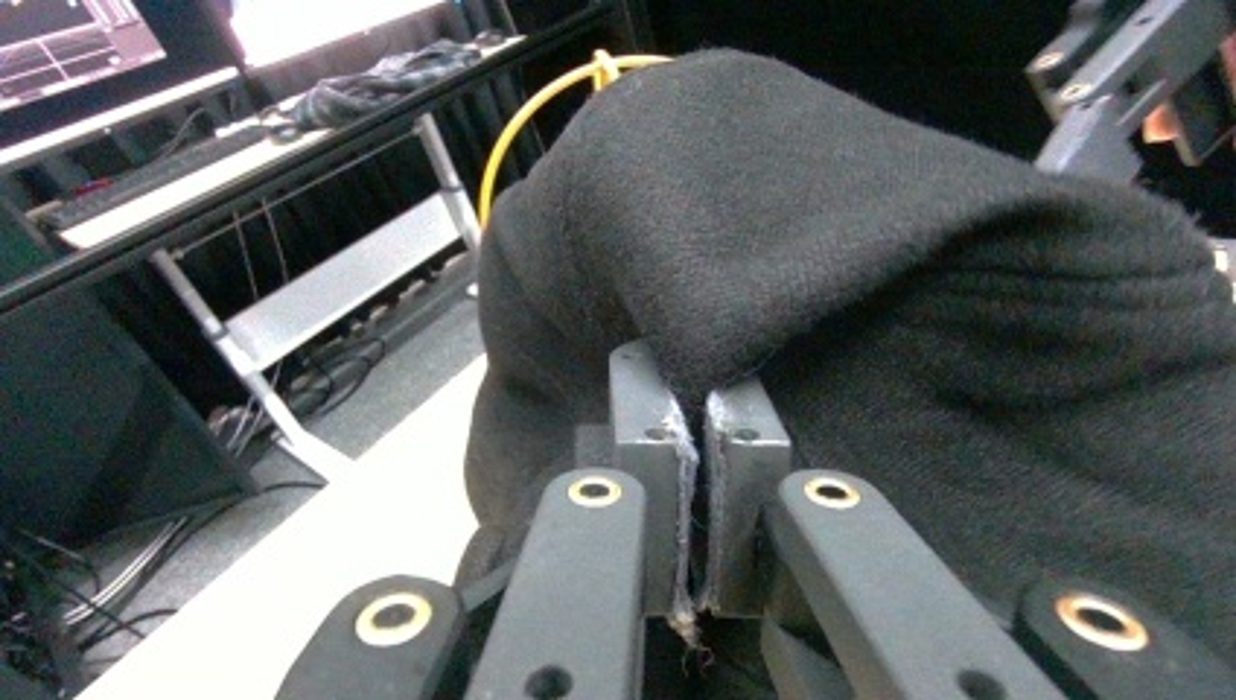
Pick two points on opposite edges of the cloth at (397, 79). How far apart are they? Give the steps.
Physical size ≈ 38.4 cm
Opposite edges: (289, 117), (477, 52)
Size in the image = sqrt((477 - 289)^2 + (117 - 52)^2) = 199 px
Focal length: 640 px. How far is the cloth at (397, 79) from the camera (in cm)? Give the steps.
Distance = focal length * physical size / size in the image = 640 * 38.4 / 199 = 123.5 cm
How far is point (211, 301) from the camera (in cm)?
166.5
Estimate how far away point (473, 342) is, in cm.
186.7
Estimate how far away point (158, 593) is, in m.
1.39
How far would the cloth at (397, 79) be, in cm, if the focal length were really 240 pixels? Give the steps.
Distance = focal length * physical size / size in the image = 240 * 38.4 / 199 = 46.3 cm
